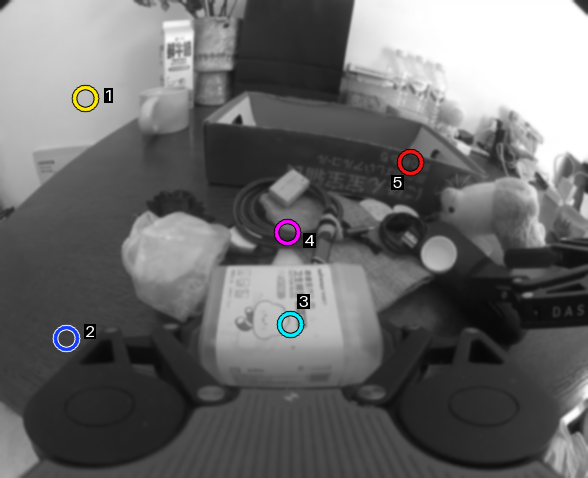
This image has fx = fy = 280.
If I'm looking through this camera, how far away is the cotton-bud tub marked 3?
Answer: Roughly 11.5 cm.
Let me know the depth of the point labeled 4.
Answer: Roughly 20.4 cm.
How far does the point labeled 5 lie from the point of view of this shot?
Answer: Roughly 25.9 cm.
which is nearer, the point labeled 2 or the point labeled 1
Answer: The point labeled 2.
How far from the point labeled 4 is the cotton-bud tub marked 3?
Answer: Roughly 9.9 cm.
